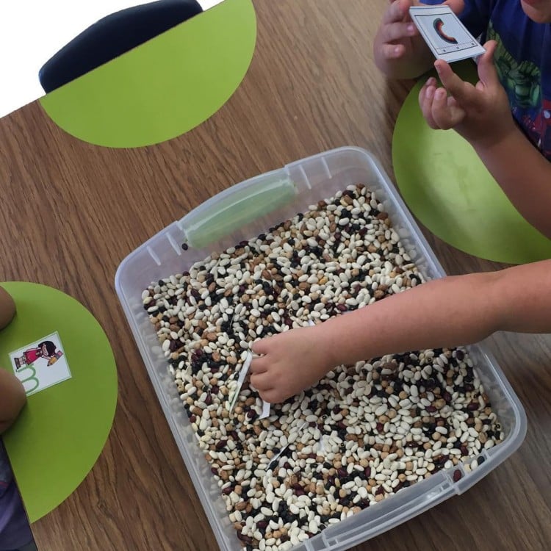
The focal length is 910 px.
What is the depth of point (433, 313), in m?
0.946
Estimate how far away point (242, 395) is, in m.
1.029
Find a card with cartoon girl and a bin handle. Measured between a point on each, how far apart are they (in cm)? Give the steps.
Card with cartoon girl: at (40, 364), depth: about 104.4 cm
Bin handle: at (236, 208), depth: about 106.8 cm
Gap in the image plane: about 28.7 cm
Depth gap = 106.8 - 104.4 = 2.4 cm
Straight-line distance = sqrt(gap in the image plane^2 + depth gap^2) = sqrt(28.7^2 + 2.4^2) = 28.8 cm
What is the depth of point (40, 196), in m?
1.110
